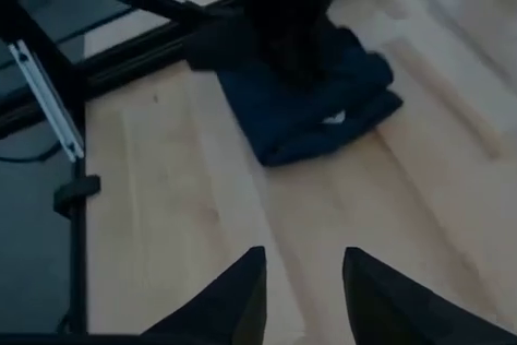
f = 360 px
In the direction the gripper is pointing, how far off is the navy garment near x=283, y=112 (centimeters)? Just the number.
28.7

